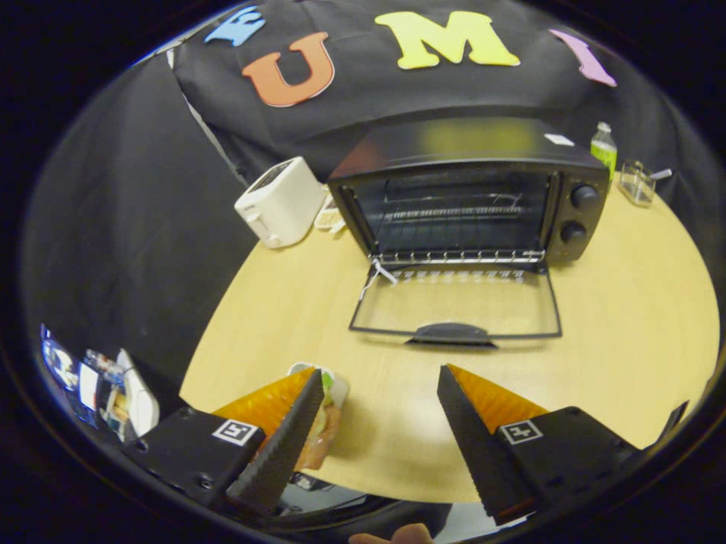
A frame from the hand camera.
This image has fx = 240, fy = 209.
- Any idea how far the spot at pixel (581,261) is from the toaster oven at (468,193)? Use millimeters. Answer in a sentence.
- They're about 244 mm apart.
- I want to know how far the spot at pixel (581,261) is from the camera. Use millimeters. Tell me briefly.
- 278 mm from the camera.
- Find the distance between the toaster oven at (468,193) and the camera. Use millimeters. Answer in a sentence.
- It's 382 mm away.
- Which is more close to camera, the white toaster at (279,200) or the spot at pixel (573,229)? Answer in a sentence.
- The spot at pixel (573,229) is closer.
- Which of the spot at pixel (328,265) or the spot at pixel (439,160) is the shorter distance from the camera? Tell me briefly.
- The spot at pixel (439,160), it seems.
